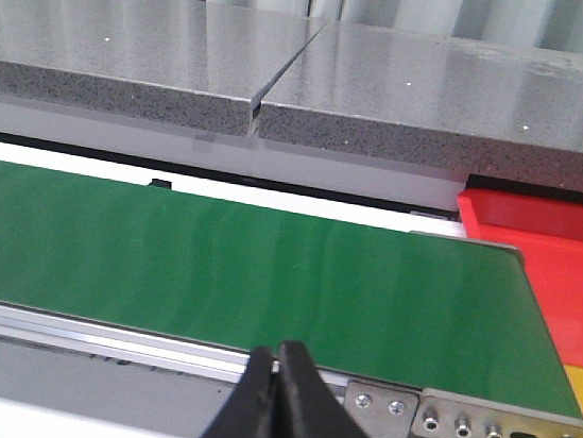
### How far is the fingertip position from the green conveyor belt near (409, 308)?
19.4 centimeters

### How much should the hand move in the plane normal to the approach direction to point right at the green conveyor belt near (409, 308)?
right by 7.3 centimeters / down by 6.8 centimeters

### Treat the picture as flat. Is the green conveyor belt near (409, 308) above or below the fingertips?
above

